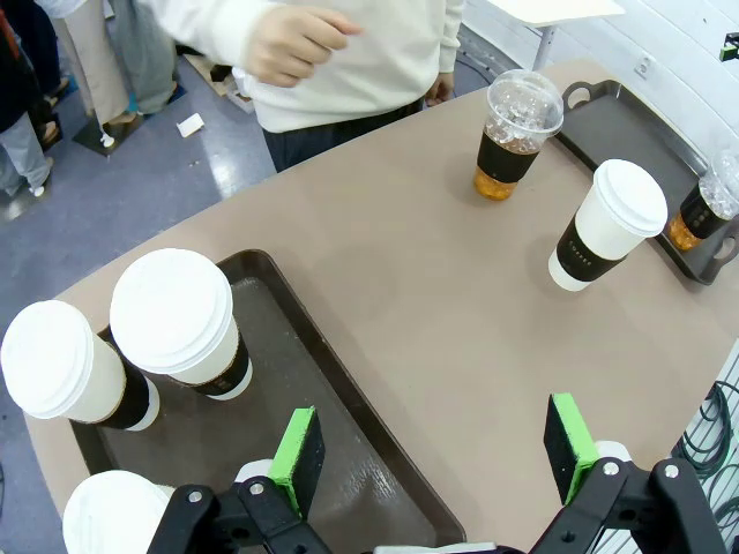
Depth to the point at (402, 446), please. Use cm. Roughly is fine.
39 centimetres

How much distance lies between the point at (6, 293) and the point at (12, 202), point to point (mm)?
547 millimetres

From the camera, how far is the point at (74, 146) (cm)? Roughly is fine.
169 centimetres

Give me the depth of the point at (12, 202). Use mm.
1529 millimetres

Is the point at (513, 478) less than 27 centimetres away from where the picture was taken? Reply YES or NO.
NO

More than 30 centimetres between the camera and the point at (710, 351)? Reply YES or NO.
YES

